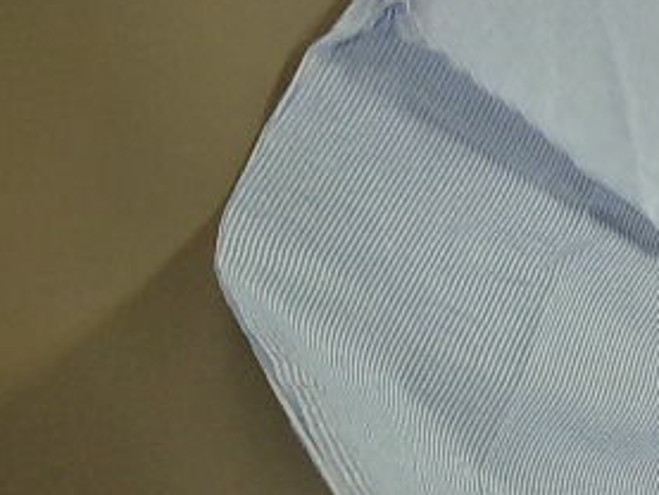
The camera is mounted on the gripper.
Operator: Guess how far the spot at pixel (x=369, y=17) is from the lens.
Robot: The spot at pixel (x=369, y=17) sits about 16.2 in away.
Operator: What distance separates the spot at pixel (x=477, y=403) from the camera?
Robot: About 16.8 in from the camera.
Operator: Please report the distance between the lens and the spot at pixel (x=515, y=163).
Robot: I'd say 17.0 in.
Operator: Is the spot at pixel (x=105, y=246) more distant from the camera than 9 in? Return a boolean.
Robot: true
Operator: how far away is the spot at pixel (x=308, y=317) from the camera in this shot
Robot: It's about 16.0 in away.
Operator: Estimate how far from the lens the spot at pixel (x=184, y=453) is.
Robot: Estimated at 15.6 in.
Operator: Give me the depth of the spot at pixel (x=165, y=422).
Robot: That's 15.5 in.
